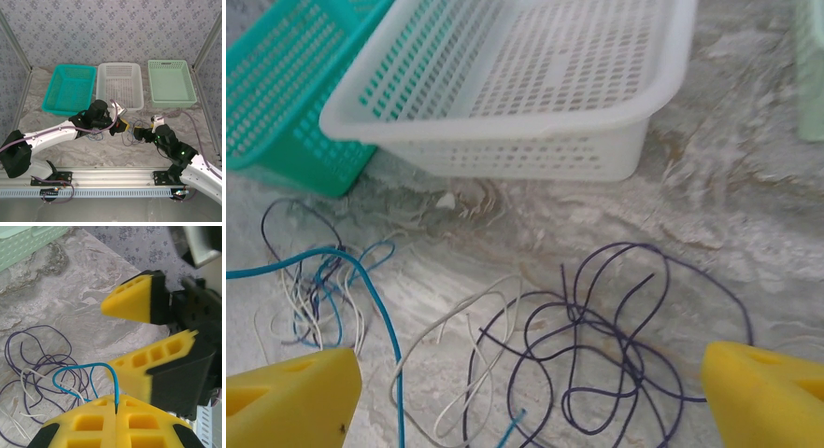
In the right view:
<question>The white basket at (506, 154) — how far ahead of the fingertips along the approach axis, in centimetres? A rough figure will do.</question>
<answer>19 centimetres.</answer>
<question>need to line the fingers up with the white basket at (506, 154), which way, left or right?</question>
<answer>That's left.</answer>
